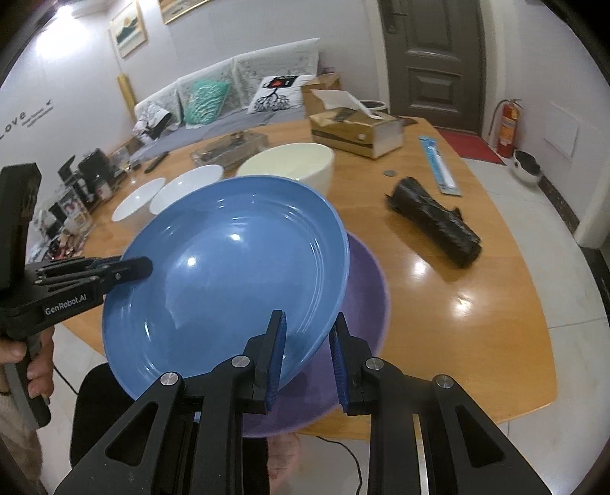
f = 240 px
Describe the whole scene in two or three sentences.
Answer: A wooden table in a home holds several bowls, a tissue box and other small items, while black grippers are at a large blue basin in the foreground. A hand grips a device on the left, and a purple basin sits beneath the blue one. Behind the table are a sofa with cushions, a closed door and a fire extinguisher.
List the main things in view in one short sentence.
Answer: There are blue and purple basins, pale bowls, a tissue box, a black roll, a table, a sofa with cushions, a door and a fire extinguisher.
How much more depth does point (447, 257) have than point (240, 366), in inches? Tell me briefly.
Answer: Estimated 5.2 in.
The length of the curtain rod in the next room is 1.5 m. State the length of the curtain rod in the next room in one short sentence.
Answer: The curtain rod in the next room is 1.5 m long.
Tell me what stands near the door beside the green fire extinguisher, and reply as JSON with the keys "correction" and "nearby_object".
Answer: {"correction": "The fire extinguisher is red, not green.", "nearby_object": "a bowl on the floor"}
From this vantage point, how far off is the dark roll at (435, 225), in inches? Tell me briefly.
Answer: I'd say 8.0 in.
